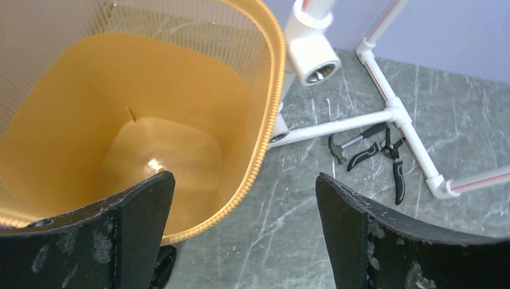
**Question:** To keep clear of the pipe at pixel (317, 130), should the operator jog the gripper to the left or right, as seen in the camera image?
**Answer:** left

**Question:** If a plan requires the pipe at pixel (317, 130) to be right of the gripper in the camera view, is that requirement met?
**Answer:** yes

